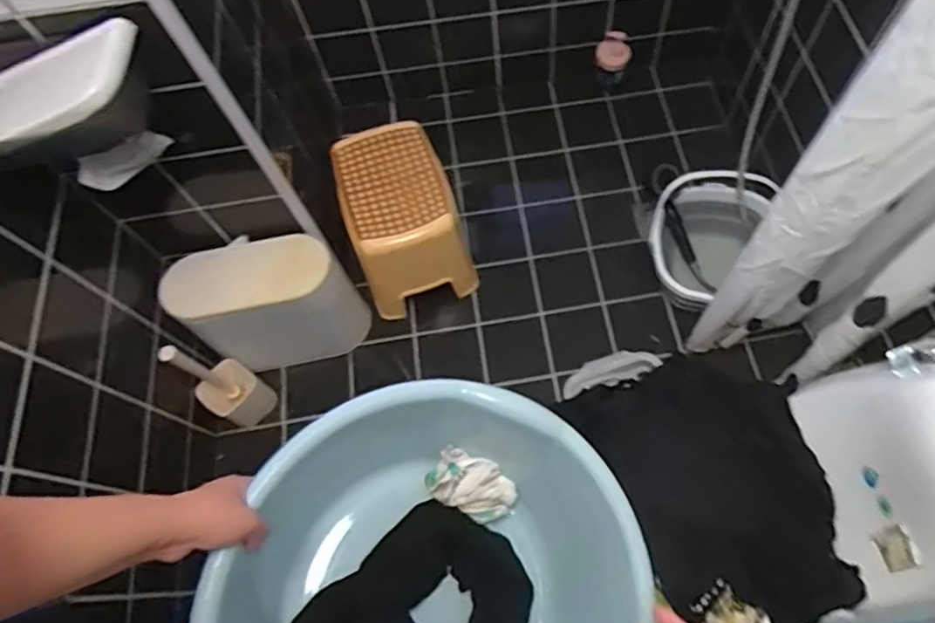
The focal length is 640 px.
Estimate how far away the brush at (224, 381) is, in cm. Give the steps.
Edges: (166, 345), (261, 422)
Physical size across the line of sight ≈ 23.9 cm
Size in pixels = sqrt((261 - 166)^2 + (422 - 345)^2) = 122 px
Depth = focal length * physical size / size in pixels = 640 * 23.9 / 122 = 125.4 cm
